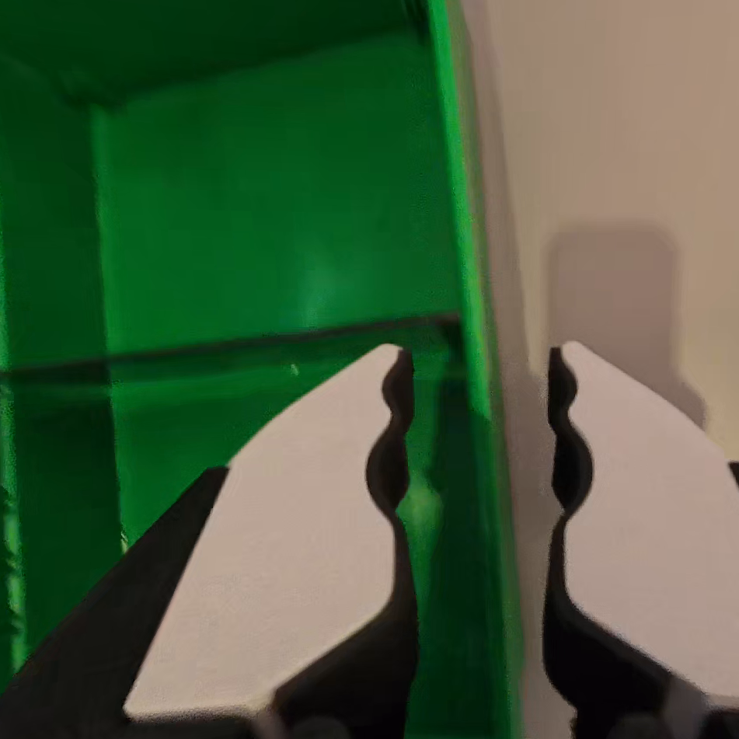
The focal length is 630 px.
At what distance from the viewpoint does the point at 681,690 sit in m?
0.058

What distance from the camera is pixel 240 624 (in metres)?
0.074

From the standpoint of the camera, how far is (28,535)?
275 mm

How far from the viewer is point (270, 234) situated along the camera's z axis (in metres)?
0.293

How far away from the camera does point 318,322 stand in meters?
0.281

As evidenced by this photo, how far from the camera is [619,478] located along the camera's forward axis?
0.086 meters

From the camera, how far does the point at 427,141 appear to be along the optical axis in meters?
0.266

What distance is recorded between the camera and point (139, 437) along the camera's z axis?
1.022 ft

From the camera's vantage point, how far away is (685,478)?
8.4cm
